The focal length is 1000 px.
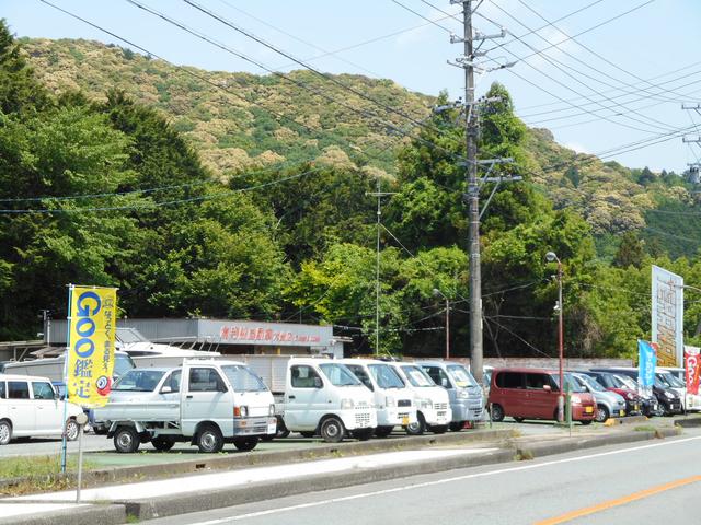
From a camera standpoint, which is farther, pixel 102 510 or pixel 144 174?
pixel 144 174

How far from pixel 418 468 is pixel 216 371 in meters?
5.12

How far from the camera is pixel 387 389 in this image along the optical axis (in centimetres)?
2516

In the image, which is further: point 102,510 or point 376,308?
point 376,308

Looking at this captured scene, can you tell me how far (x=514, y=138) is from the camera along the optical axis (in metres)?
72.8

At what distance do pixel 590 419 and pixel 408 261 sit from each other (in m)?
37.1

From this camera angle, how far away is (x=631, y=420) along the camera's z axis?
34.8 m

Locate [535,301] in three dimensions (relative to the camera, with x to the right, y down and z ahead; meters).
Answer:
(12.30, 2.59, 66.81)

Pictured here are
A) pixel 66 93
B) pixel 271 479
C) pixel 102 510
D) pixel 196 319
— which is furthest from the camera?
pixel 66 93

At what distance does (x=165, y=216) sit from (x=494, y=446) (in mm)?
45198

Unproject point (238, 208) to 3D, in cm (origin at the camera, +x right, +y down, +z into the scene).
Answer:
(-784, -379, 7006)

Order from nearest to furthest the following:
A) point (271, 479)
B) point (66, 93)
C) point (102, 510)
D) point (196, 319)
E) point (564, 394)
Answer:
point (102, 510) → point (271, 479) → point (564, 394) → point (196, 319) → point (66, 93)

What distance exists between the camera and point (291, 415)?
23875 mm

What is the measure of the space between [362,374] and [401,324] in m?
44.6

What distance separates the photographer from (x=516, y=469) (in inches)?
733

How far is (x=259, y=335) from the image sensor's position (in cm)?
5166

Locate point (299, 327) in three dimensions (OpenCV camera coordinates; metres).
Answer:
(-2.81, 3.59, 55.25)

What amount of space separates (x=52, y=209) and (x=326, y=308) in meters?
28.0

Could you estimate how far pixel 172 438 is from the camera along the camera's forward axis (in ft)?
70.6

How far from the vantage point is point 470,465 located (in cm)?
1945

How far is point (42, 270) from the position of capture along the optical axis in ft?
168

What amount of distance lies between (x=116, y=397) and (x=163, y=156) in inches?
1767

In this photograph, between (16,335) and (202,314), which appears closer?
(16,335)
